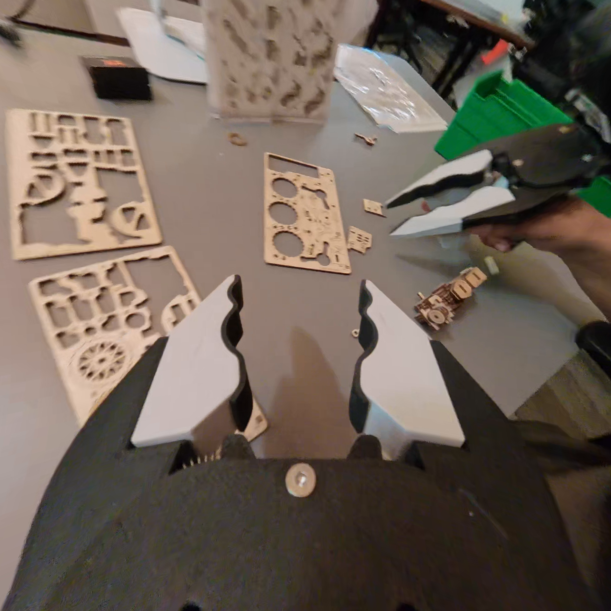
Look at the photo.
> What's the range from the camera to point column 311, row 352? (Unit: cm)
21.5 cm
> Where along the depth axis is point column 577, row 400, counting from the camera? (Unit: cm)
135.4 cm
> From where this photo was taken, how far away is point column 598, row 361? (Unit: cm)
32.7 cm
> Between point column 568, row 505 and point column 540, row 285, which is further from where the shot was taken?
Point column 540, row 285
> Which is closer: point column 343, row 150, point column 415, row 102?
Point column 343, row 150
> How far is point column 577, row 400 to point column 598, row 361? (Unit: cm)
153.8 cm
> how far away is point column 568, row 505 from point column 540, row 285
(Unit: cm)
30.1 cm
